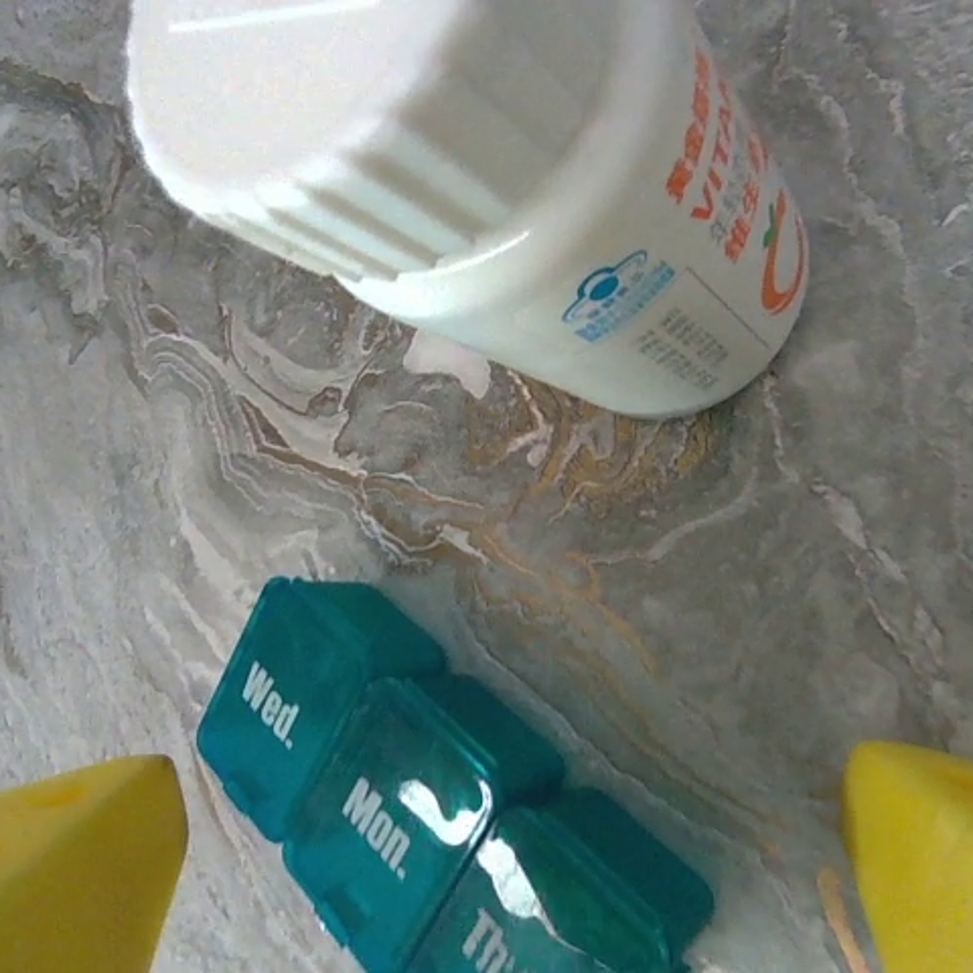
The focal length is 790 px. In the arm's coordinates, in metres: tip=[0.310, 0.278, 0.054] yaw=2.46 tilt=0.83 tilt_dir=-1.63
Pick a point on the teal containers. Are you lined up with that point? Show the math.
Teal containers: at (440, 811)
Going straight down, the gripper lands at: (636, 750)
Gap right in the picture ≈ -0.021 m
Gap up in the picture ≈ -0.007 m
Picture right, in the arm's axes = (cos(yaw), sin(yaw)) = (cos(2.46), sin(2.46)) = (-0.777, 0.630)
Picture up, in the arm's axes = (-sin(yaw), cos(yaw)) = (-0.630, -0.777)
Move = gap right × picture right + gap up × picture up = -0.021 × (-0.777, 0.630) + (-0.007) × (-0.630, -0.777) = (0.021, -0.008) m
Goal = tip + move = (0.310, 0.278) + (0.021, -0.008) = (0.331, 0.270) m
Length of the move = √(0.021² + (-0.008)²) = 0.022 m
Lined up (within 0.02 m)? 0.022 ≥ 0.02, so no
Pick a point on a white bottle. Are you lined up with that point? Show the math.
White bottle: at (521, 183)
Going straight down, the gripper lands at: (636, 750)
Gap right in the picture ≈ 0.025 m (as if seen from straight overhead; perspective puts the point's pixel left of the landing spot)
Gap up in the picture ≈ 0.052 m
Picture right, in the arm's axes = (cos(yaw), sin(yaw)) = (cos(2.46), sin(2.46)) = (-0.777, 0.630)
Picture up, in the arm's axes = (-sin(yaw), cos(yaw)) = (-0.630, -0.777)
Move = gap right × picture right + gap up × picture up = 0.025 × (-0.777, 0.630) + 0.052 × (-0.630, -0.777) = (-0.052, -0.025) m
Goal = tip + move = (0.310, 0.278) + (-0.052, -0.025) = (0.258, 0.253) m
Length of the move = √((-0.052)² + (-0.025)²) = 0.058 m
Lined up (within 0.02 m)? 0.058 ≥ 0.02, so no
